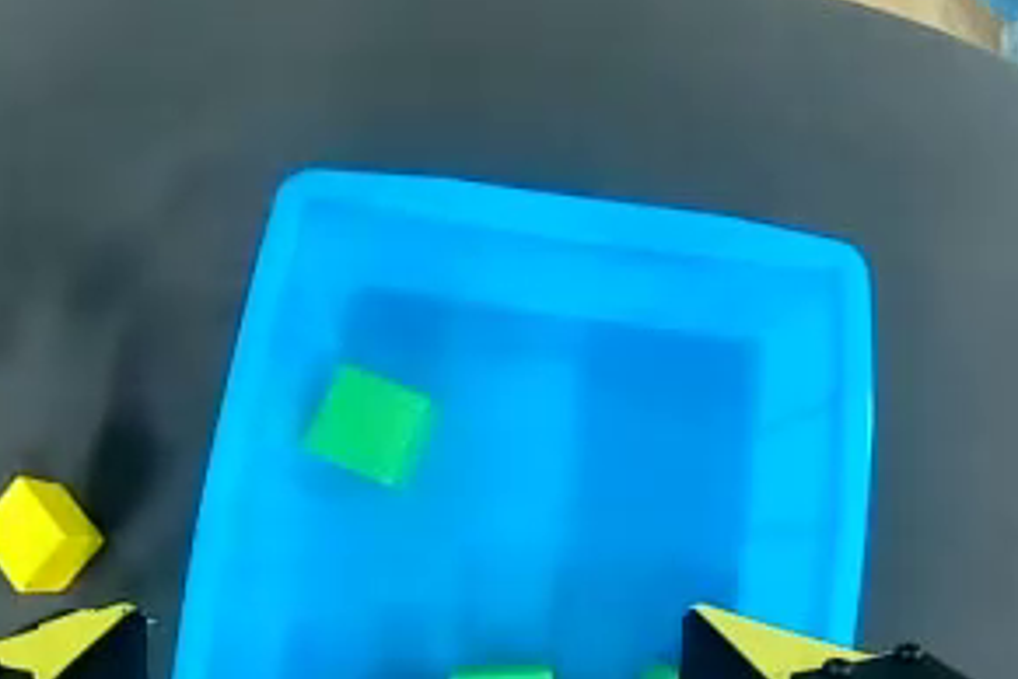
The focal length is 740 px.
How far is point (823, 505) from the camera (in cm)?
17.9
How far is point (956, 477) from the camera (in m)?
0.23
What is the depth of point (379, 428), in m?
0.22
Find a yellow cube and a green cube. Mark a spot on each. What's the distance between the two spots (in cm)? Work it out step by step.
Yellow cube: at (40, 533), depth ≈ 22.5 cm
Green cube: at (372, 421), depth ≈ 22.1 cm
Gap in the image plane ≈ 12.5 cm
Depth gap = 22.5 - 22.1 = 0.4 cm
Total distance = √(gap in the image plane² + depth gap²) = √(12.5² + 0.4²) = 12.5 cm
